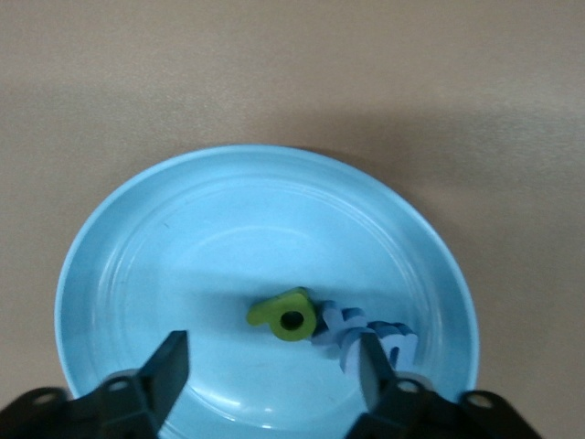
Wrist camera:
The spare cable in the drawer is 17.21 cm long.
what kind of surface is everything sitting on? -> It's a plain beige-brown flat surface, probably a tabletop.
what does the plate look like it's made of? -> It looks like smooth, slightly shiny plastic.
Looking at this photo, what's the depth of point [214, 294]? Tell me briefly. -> Point [214, 294] sits 185 mm from the camera.
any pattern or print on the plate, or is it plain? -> It's plain, with just faint concentric rings around the inside of the rim.
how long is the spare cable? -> 17.21 cm
